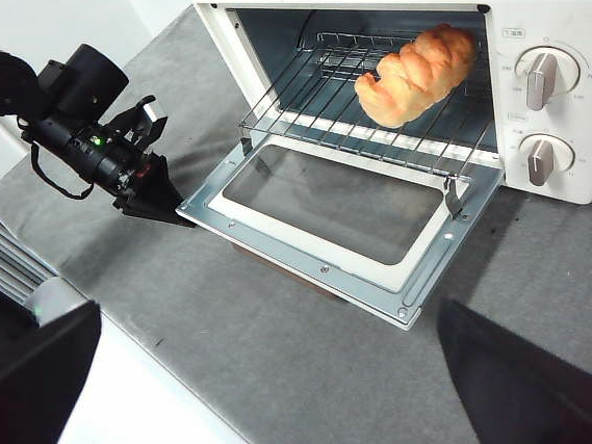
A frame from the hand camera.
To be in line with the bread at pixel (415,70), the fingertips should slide 5 in to the right.
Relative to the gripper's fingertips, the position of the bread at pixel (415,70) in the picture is higher.
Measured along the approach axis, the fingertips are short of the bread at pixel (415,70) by 12 in.
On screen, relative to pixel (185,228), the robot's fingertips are lower.
